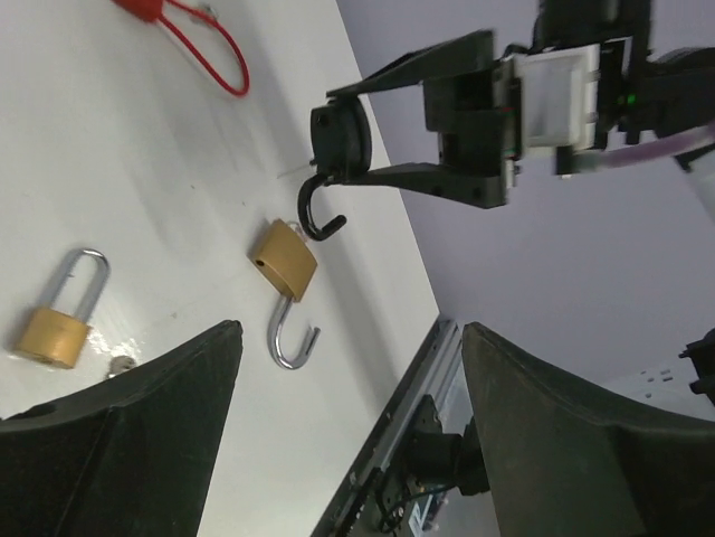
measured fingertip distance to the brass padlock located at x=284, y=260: 10.5 inches
